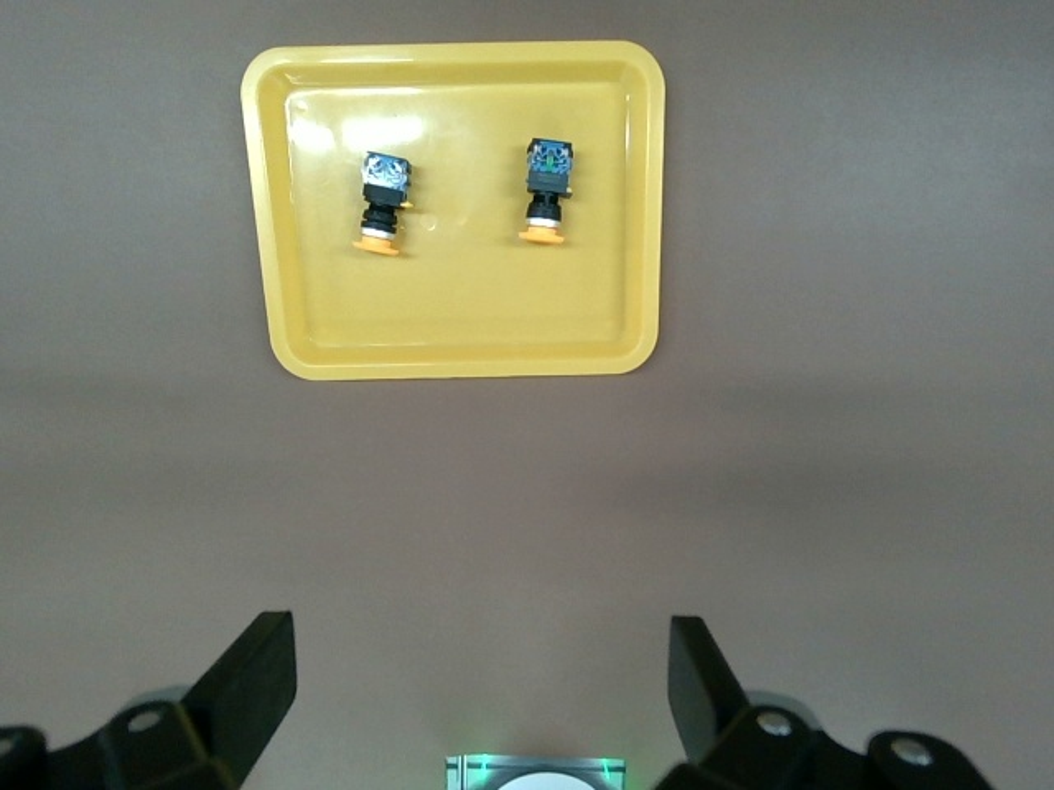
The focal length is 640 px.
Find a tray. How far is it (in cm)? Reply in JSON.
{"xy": [272, 315], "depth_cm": 54.2}
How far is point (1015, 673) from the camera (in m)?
0.66
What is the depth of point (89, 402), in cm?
58.9
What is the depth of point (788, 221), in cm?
55.1
